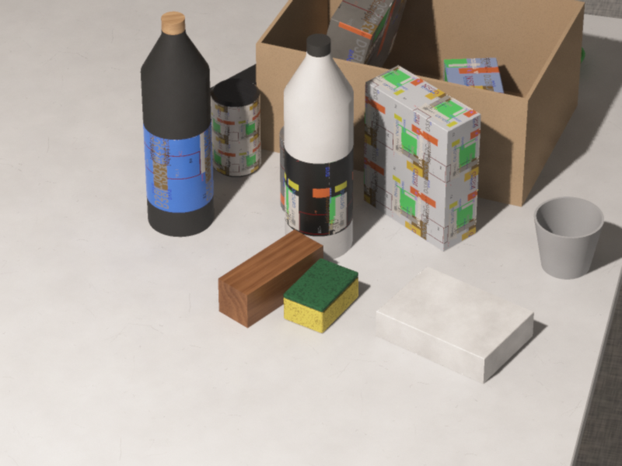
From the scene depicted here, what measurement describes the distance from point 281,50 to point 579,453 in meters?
0.907

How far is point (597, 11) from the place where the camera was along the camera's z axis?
497.0cm

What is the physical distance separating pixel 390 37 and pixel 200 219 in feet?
1.385

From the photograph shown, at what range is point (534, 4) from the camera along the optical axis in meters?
3.534

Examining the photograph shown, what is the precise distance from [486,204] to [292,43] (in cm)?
36.8

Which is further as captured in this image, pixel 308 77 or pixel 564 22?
pixel 564 22

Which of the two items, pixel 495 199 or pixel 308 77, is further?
pixel 495 199

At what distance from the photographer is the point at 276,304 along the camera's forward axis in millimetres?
3238

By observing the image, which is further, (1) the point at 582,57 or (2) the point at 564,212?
(1) the point at 582,57

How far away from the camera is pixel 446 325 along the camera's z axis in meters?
3.152

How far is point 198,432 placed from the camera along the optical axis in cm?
305.4

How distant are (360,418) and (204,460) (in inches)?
7.83

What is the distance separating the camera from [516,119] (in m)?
3.338

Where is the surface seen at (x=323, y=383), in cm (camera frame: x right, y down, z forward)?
(1.6, 18.3, 312.6)

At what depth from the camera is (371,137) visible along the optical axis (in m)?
3.356

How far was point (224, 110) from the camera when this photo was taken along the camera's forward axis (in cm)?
340.6

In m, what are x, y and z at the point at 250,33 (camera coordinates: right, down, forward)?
(-0.088, -0.292, 3.762)
